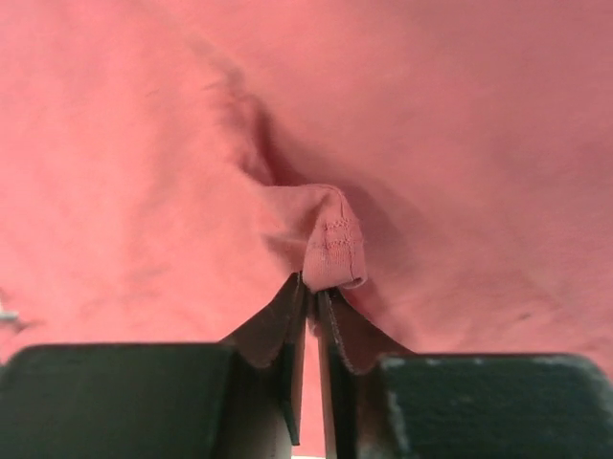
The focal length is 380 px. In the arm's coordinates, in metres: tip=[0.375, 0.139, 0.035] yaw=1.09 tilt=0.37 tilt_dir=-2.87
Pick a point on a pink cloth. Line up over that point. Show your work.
Pink cloth: pixel (170, 129)
Spot straight below the gripper: (310, 280)
Offset right in the image ≈ -0.066 m
Offset up in the image ≈ 0.048 m
Image right, in the arm's axes = (cos(yaw), sin(yaw)) = (cos(1.09), sin(1.09)) = (0.462, 0.887)
Image up, in the arm's axes = (-sin(yaw), cos(yaw)) = (-0.887, 0.462)
Move = offset right × image right + offset up × image up = -0.066 × (0.462, 0.887) + 0.048 × (-0.887, 0.462) = (-0.073, -0.036) m
New position = tip + move = (0.375, 0.139) + (-0.073, -0.036) = (0.302, 0.103) m
Length of the move = √((-0.073)² + (-0.036)²) = 0.081 m
Already lined up (within 0.02 m)? 0.081 ≥ 0.02, so no
